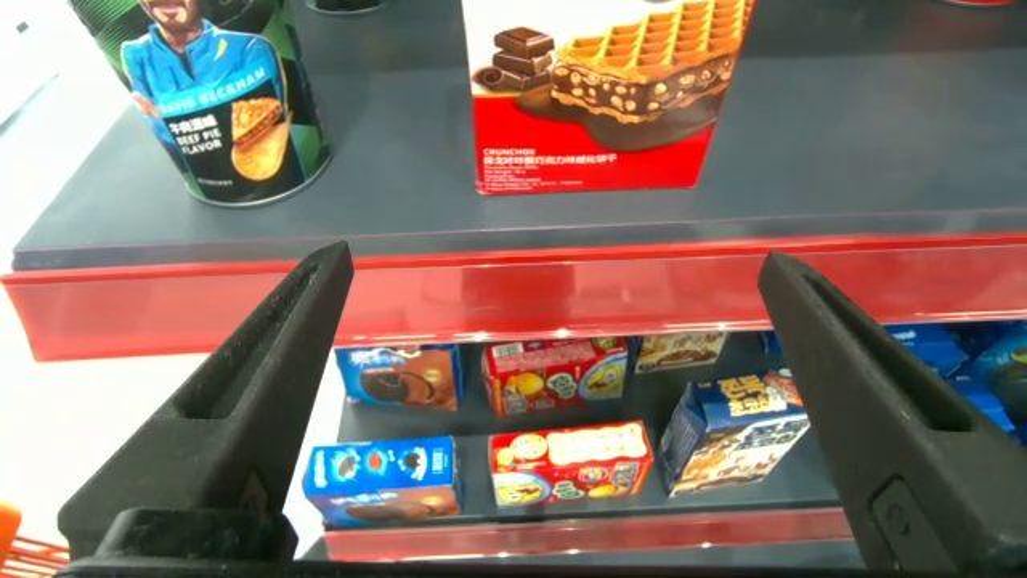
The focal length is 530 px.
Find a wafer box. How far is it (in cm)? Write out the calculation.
Location: (600, 73)
Edges: (474, 97), (722, 97)
Size in pixels = 722 - 474 = 248 px
Physical size ~ 9.1 cm
Depth = focal length * physical size / size in pixels = 530 * 9.1 / 248 = 19.4 cm
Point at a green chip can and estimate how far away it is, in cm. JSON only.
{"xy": [201, 55], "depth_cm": 18.0}
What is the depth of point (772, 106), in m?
0.265
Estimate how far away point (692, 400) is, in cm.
42.8
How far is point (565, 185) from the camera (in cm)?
22.1
